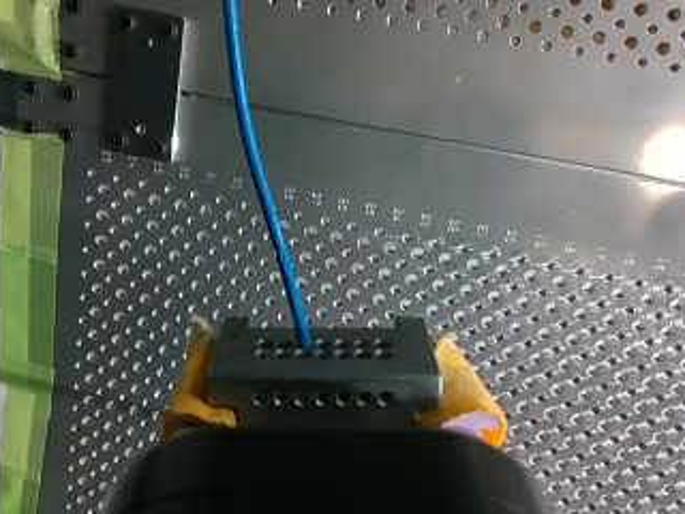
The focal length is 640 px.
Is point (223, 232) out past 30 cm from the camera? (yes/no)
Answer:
Yes
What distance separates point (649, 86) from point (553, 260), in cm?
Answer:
12.5
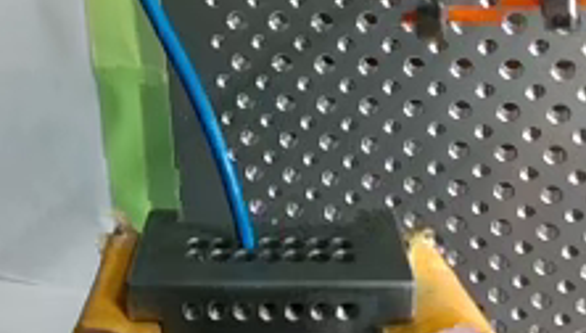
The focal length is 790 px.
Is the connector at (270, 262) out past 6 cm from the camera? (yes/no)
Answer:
Yes
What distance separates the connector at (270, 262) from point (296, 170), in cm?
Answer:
27.4
